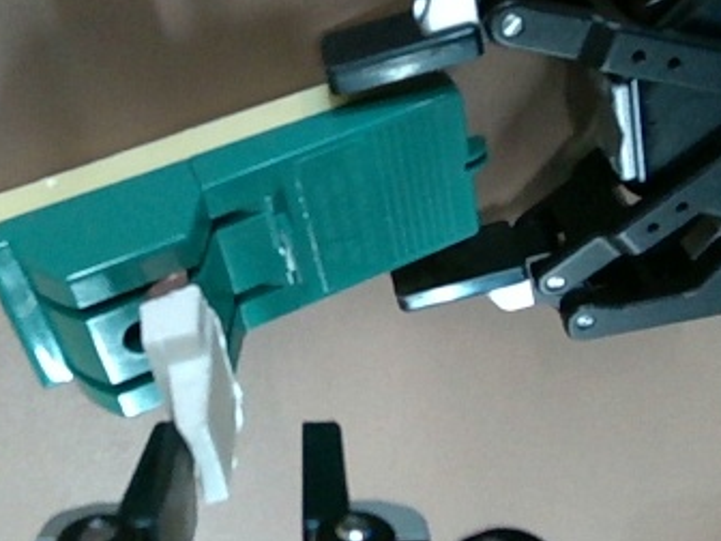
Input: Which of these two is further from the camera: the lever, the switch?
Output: The switch.
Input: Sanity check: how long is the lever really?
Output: 4 cm.
